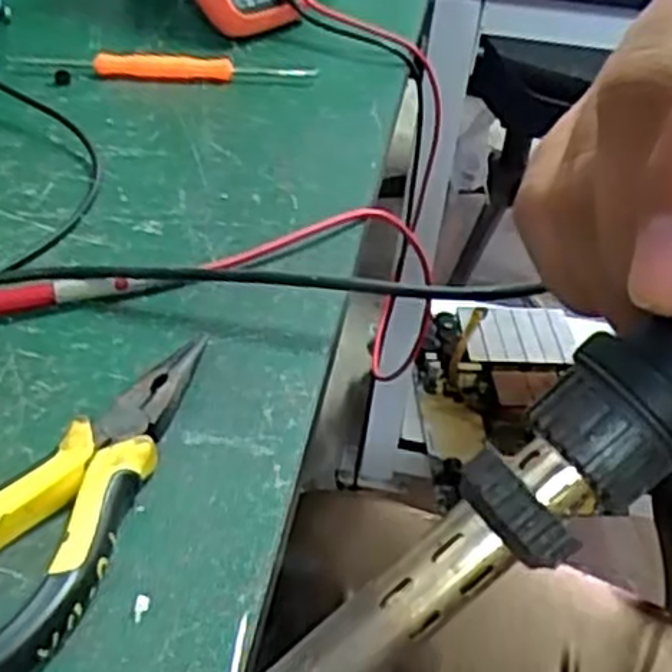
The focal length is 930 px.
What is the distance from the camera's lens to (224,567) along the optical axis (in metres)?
0.282

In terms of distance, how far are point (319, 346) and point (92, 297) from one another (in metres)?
0.096

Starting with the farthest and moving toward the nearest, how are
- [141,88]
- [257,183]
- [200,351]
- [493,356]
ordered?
[493,356]
[141,88]
[257,183]
[200,351]

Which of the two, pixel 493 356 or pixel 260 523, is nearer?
pixel 260 523

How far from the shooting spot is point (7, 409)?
1.072ft

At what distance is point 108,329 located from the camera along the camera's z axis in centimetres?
36.3

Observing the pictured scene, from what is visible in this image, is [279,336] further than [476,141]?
No

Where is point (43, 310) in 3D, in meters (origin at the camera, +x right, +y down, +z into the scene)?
(-0.118, -0.010, 0.368)

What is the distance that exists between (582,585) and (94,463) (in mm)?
353

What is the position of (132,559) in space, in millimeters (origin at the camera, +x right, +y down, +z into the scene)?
(-63, 69, 282)

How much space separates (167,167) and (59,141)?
0.062 metres

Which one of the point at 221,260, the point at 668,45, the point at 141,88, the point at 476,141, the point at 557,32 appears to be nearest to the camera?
the point at 668,45

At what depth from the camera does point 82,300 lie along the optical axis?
374 mm

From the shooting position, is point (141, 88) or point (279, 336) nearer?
point (279, 336)

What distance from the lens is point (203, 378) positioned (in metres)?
0.348

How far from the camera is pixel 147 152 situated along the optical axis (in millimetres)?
470

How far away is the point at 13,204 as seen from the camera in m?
0.428

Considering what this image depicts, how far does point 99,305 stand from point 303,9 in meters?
0.292

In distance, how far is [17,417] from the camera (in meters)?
0.324

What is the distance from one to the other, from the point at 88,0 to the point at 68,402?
1.253 feet

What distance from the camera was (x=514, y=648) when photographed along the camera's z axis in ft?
1.619

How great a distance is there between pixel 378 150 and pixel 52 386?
0.758 ft

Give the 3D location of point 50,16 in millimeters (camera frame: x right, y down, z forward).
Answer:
(-181, -203, 586)
